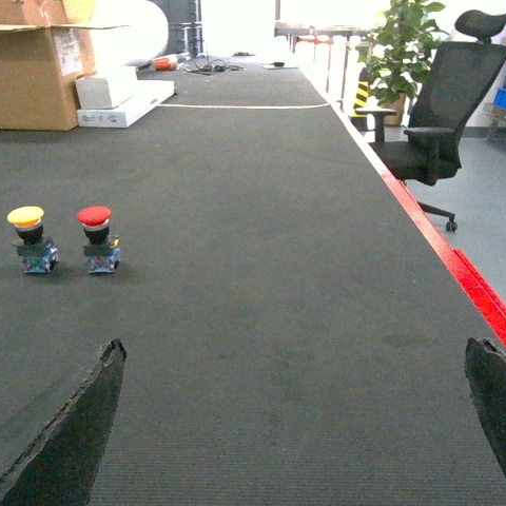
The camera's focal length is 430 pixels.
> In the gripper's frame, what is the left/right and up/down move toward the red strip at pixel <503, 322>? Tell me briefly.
Go 25.6 centimeters to the right and 21.6 centimeters down.
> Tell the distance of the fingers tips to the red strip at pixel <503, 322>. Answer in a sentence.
From the end effector fingertips to the red strip at pixel <503, 322> it is 44.4 centimeters.
